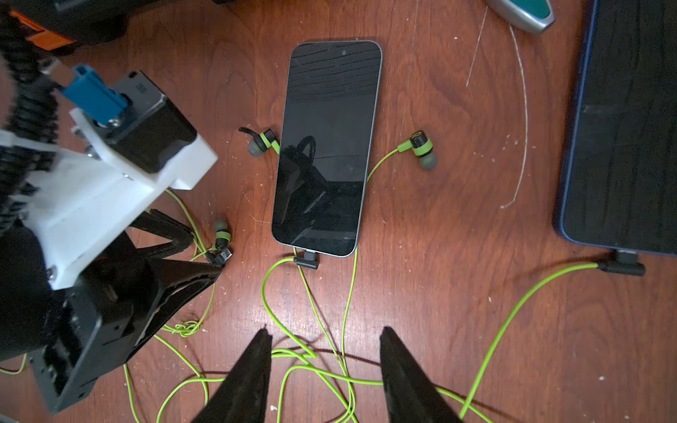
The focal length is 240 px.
Can you tell which is nearer the fingertips, the earbud at 419,143 or the black phone at 335,69? the earbud
